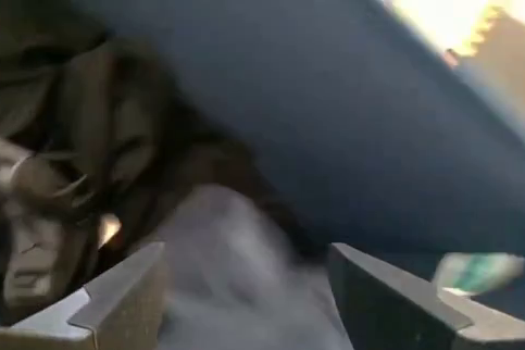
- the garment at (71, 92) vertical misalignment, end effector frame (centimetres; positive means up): 4.0
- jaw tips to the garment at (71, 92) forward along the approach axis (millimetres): 129
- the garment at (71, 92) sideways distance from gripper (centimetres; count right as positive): -9.9
